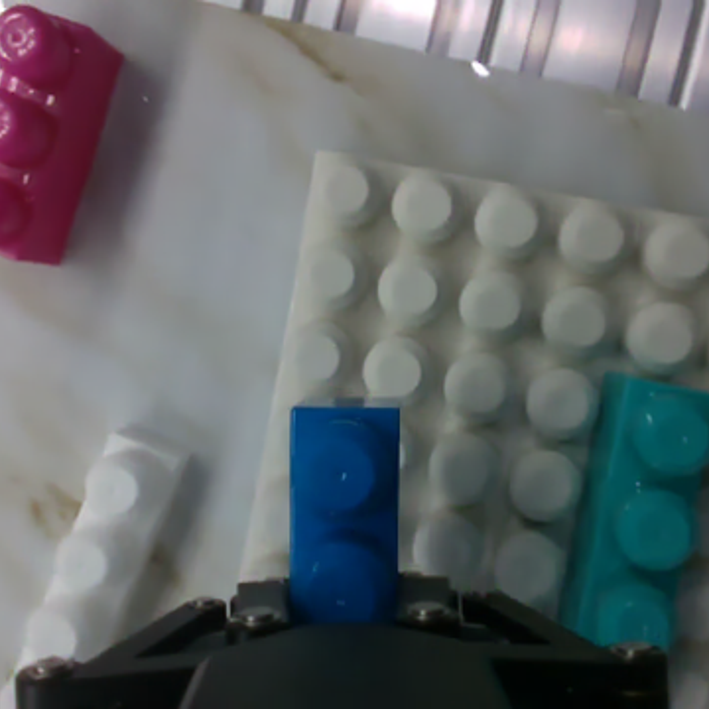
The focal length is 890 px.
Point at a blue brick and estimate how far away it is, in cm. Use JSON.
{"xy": [652, 450], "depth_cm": 30.4}
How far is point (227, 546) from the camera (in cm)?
38.6
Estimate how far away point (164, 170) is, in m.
0.381
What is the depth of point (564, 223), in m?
0.337
